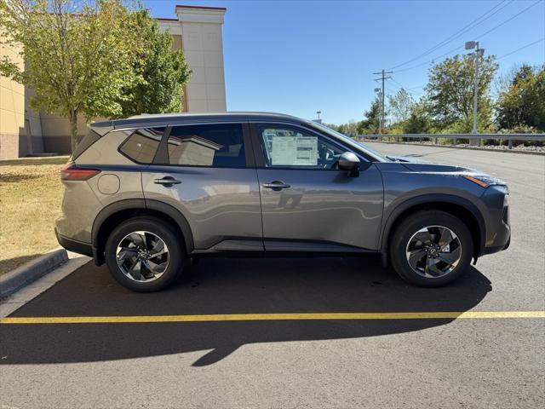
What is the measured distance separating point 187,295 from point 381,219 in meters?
2.13

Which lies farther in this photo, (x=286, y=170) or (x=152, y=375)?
(x=286, y=170)

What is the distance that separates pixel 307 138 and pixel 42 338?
9.82 ft

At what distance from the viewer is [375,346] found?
2900mm

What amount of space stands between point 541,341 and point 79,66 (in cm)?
1279

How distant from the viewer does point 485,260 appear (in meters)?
4.72

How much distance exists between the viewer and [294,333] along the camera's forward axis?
3092 millimetres

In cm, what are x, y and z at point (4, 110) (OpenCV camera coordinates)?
(-1480, -520, 2052)

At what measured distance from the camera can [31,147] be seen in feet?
79.8

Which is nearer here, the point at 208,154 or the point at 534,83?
the point at 208,154

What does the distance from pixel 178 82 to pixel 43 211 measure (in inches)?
664

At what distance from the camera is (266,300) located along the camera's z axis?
12.2 feet

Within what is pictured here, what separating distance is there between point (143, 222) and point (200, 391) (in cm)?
192

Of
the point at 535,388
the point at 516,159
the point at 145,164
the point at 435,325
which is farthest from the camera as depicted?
the point at 516,159

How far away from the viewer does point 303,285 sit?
405 cm

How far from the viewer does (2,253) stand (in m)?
4.88

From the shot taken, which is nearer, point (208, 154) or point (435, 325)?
point (435, 325)

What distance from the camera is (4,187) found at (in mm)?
10477

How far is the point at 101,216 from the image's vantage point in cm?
378

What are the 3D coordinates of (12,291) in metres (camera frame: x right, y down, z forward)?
(-2.75, 0.92, 3.93)

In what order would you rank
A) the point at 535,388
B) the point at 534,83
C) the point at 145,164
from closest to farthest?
the point at 535,388
the point at 145,164
the point at 534,83

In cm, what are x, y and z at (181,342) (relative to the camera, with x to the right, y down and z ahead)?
(-73, 111, 299)

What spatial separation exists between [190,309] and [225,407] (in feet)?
4.59
